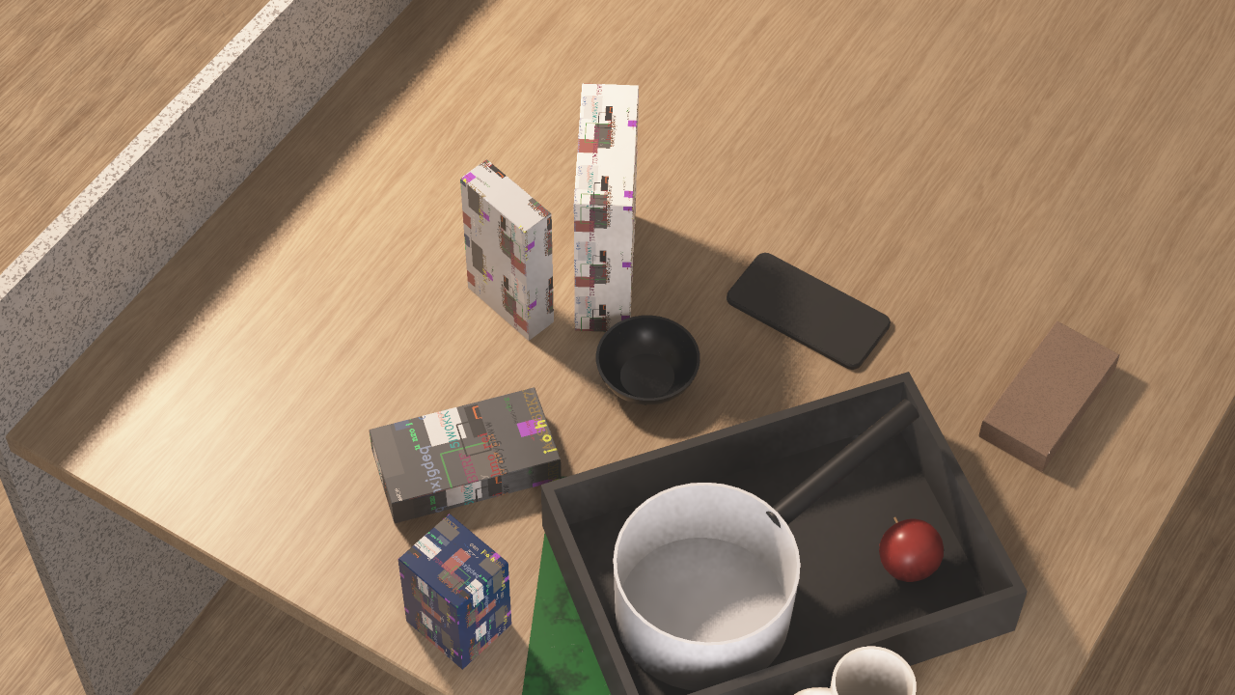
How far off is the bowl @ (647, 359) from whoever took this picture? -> 2.3m
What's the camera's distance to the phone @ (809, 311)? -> 2.3m
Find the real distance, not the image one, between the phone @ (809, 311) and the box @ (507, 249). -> 0.3m
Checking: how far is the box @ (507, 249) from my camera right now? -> 2.2m
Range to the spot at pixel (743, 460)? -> 2.2m
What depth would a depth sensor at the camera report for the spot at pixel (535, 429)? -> 2.2m
